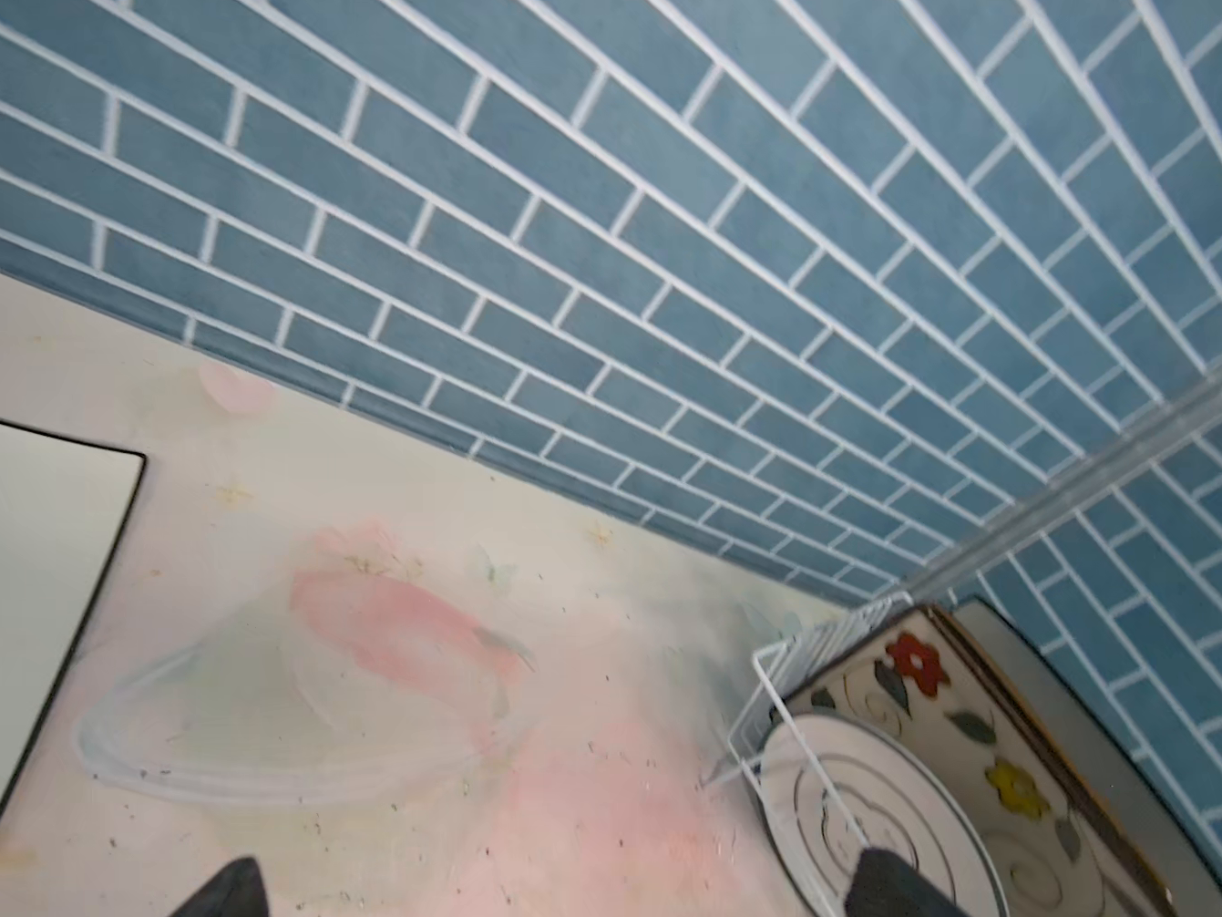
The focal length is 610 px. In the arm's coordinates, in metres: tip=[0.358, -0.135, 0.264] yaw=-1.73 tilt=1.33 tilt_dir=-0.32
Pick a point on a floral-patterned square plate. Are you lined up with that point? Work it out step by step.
Floral-patterned square plate: at (1032, 786)
Going straight down, the gripper lands: below the picture
Error right in the picture ≈ 0.359 m
Error up in the picture ≈ 0.122 m
Picture right, in the arm's axes = (cos(yaw), sin(yaw)) = (cos(-1.73), sin(-1.73)) = (-0.159, -0.987)
Picture up, in the arm's axes = (-sin(yaw), cos(yaw)) = (0.987, -0.159)
Move = error right × picture right + error up × picture up = 0.359 × (-0.159, -0.987) + 0.122 × (0.987, -0.159) = (0.063, -0.374) m
Target = tip + move = (0.358, -0.135) + (0.063, -0.374) = (0.421, -0.509) m
Length of the move = √(0.063² + (-0.374)²) = 0.379 m
Lined up (within 0.02 m)? 0.379 ≥ 0.02, so no
